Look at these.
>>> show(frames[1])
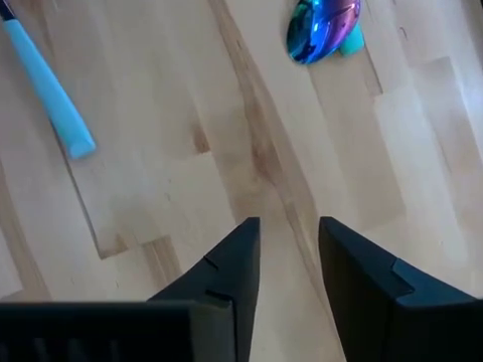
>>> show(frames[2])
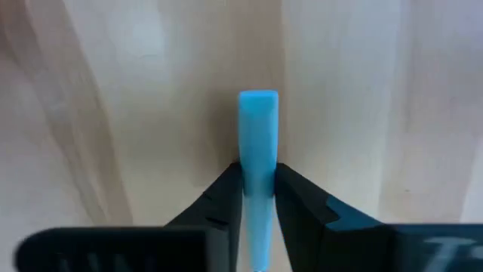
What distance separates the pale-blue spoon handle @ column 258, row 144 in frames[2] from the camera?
Approx. 93 mm

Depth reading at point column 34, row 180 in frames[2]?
Approx. 106 mm

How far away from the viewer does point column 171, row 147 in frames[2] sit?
Approx. 106 mm

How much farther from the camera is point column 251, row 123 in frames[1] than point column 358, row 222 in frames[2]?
171 mm

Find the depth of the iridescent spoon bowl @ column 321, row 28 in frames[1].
Approx. 232 mm

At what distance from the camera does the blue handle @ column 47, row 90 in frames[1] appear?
Approx. 207 mm

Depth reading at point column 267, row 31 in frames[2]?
Approx. 93 mm

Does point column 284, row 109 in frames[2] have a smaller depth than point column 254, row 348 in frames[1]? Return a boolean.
True

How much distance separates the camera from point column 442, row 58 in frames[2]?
Approx. 102 mm

